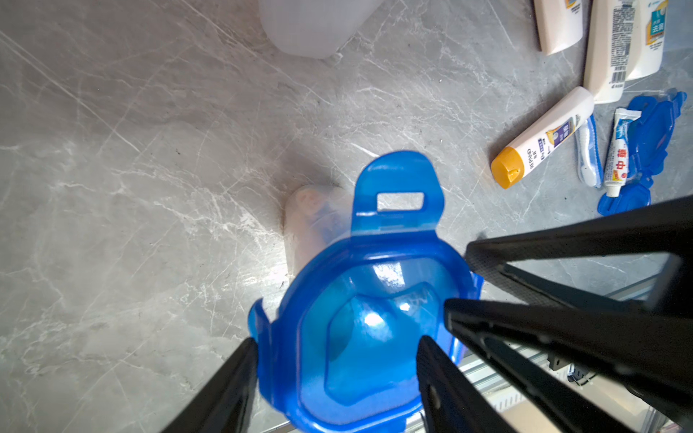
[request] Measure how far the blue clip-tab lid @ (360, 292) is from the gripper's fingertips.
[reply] roughly 0.029 meters
